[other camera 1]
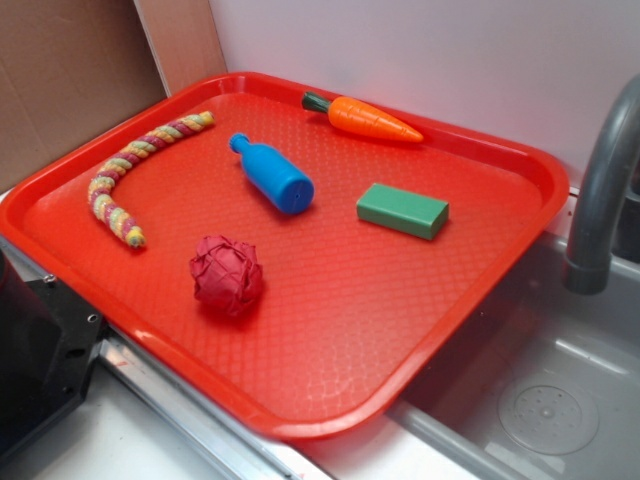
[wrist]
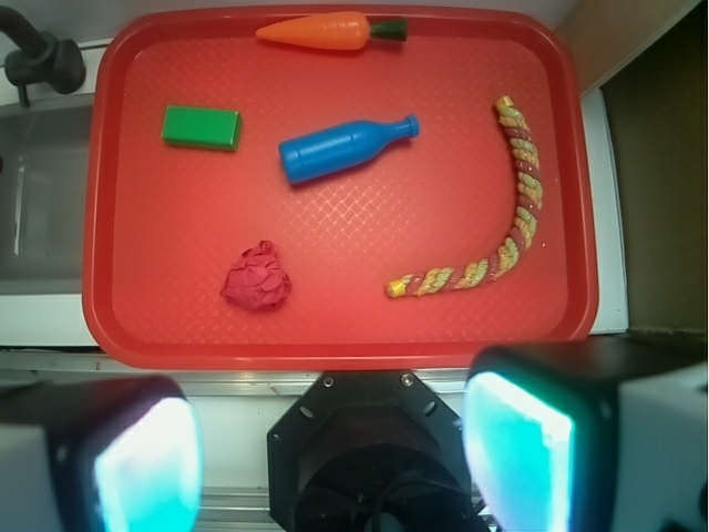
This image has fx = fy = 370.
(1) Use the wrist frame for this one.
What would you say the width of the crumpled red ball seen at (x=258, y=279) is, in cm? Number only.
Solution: 4.7
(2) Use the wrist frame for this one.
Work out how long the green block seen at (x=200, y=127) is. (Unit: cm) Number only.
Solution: 6.1
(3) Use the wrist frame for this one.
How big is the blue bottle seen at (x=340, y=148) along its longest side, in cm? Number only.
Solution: 10.8
